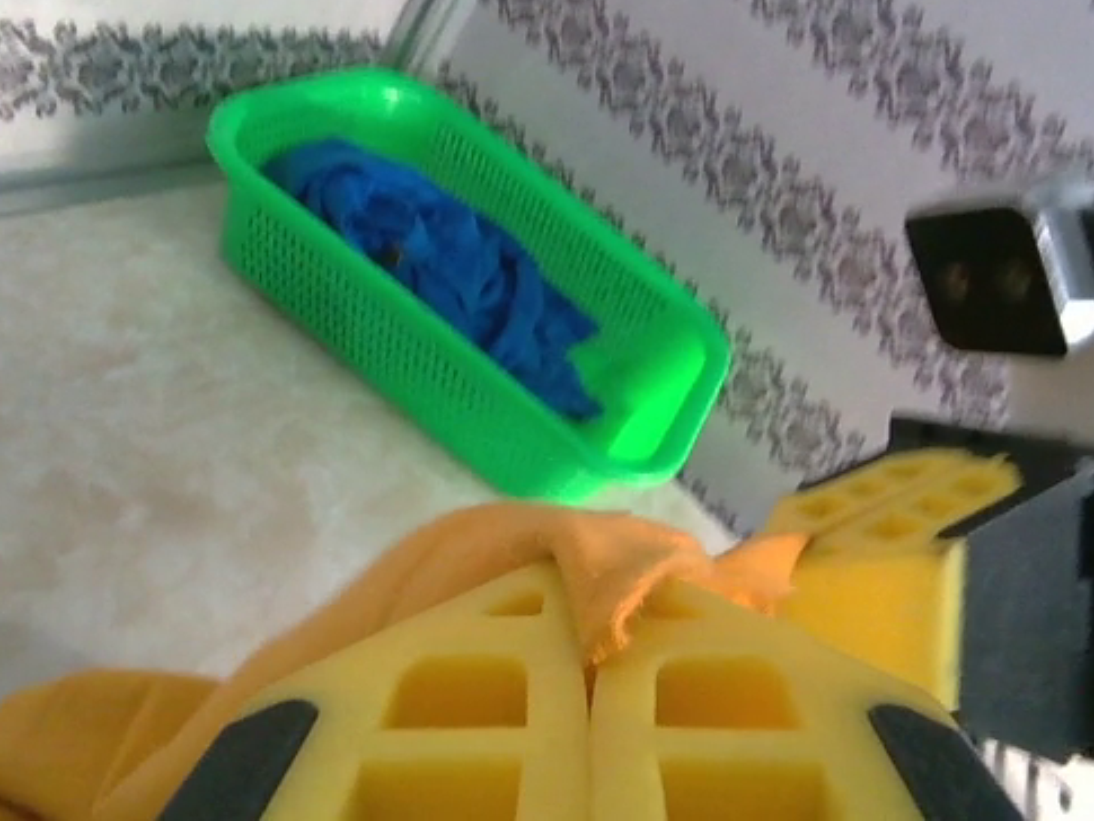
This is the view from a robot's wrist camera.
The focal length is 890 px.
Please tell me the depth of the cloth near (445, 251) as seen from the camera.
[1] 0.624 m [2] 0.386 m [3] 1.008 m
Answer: [1] 0.624 m
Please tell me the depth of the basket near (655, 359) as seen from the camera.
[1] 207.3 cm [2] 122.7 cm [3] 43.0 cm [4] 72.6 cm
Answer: [4] 72.6 cm
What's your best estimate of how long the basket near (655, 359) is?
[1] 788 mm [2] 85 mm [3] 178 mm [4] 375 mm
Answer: [4] 375 mm
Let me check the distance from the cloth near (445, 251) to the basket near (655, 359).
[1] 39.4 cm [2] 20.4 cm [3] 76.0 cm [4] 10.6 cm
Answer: [2] 20.4 cm
